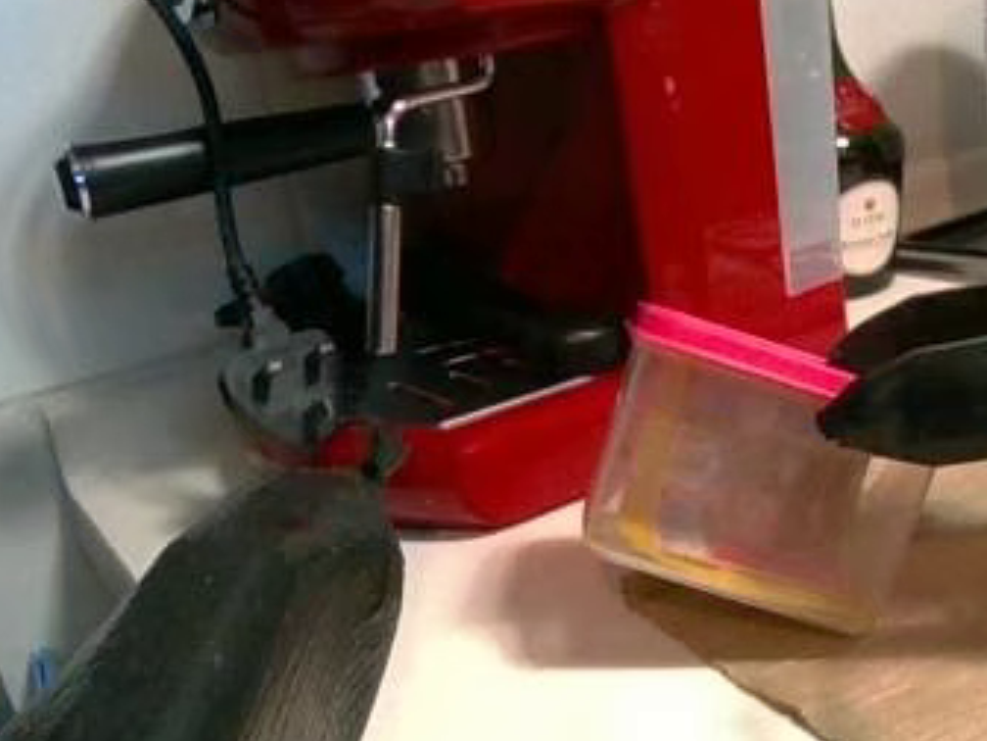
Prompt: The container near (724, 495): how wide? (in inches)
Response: 3.5 in.

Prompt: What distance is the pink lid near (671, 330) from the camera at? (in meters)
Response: 0.323 m.

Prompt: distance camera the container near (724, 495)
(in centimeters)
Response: 33.7 cm.

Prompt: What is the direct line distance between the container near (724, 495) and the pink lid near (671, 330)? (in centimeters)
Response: 5.0 cm.

